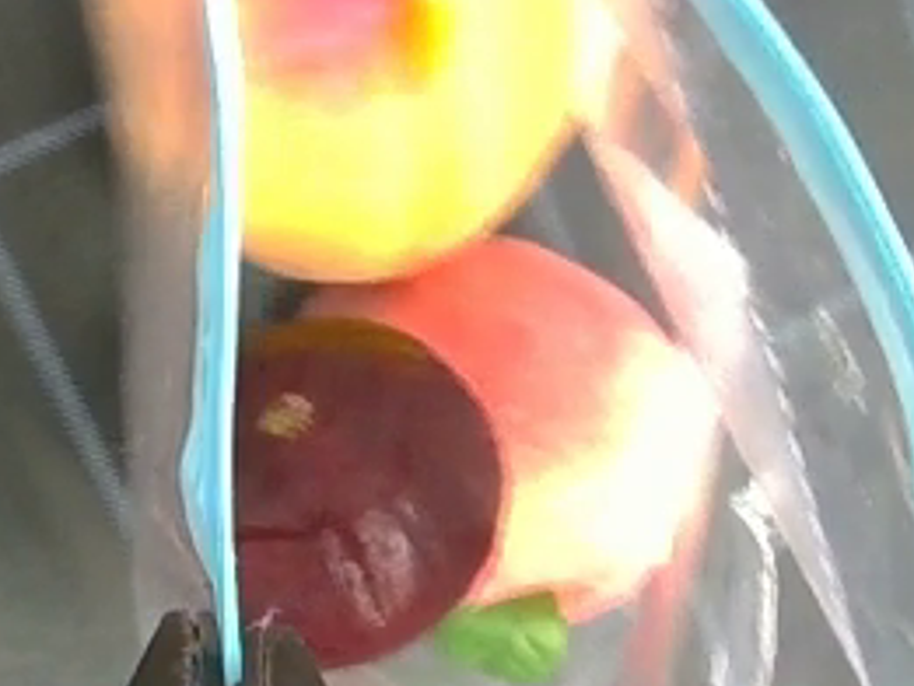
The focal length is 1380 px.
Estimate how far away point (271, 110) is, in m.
0.184
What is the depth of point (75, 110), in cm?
26.1
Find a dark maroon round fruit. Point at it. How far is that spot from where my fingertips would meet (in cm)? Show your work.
Where the fingertips would meet: pixel (231, 662), depth ≈ 14.9 cm
Dark maroon round fruit: pixel (365, 442), depth ≈ 19.2 cm
Forward = object depth - fingertip depth = 19.2 - 14.9 = 4.3 cm
Right of the fingertips ≈ 1.8 cm
Down from the fingertips ≈ -2.5 cm
Straight-line distance = √(forward² + right² + down²) = √(4.3² + 1.8² + (-2.5)²) = 5.3 cm
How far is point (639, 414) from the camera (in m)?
0.221
